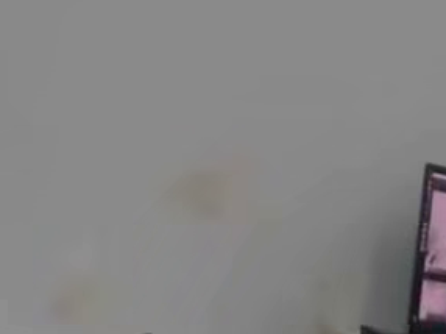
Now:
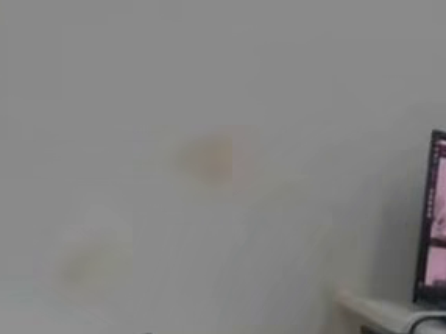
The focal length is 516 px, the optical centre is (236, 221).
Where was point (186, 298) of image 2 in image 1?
[177, 332]
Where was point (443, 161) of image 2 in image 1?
[437, 194]
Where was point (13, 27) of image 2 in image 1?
[7, 60]
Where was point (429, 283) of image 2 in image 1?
[423, 317]
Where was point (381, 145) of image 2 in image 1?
[374, 178]
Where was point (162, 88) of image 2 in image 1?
[155, 121]
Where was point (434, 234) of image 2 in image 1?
[428, 268]
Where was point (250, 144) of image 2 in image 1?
[243, 177]
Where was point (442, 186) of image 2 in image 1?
[435, 219]
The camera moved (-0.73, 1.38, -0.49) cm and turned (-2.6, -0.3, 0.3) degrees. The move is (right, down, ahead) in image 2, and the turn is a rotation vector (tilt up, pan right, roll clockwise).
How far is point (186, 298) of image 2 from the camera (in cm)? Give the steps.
In image 1: (177, 332)
Lens distortion: small
Without the rotation = (177, 332) rotated by (2.6, 0.3, -0.3) degrees = (181, 308)
Disparity in y = 308 - 298 = 10 px
Pixels from centre = 308 - 221 = 87 px
Depth = (focal length * move down - pixels from centre * move ahead) / disparity = (516 * 1.38 - 87 * (-0.49)) / 10 = (712.08 - (-42.63)) / 10 = 754.71 / 10 = 75.5 cm
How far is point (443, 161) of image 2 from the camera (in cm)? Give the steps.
In image 1: (437, 194)
Lens distortion: small
Without the rotation = (437, 194) rotated by (2.6, 0.3, -0.3) degrees = (441, 169)
Disparity in y = 169 - 161 = 8 px, too small to triangulate
Depth by eye ~ 76.4 cm
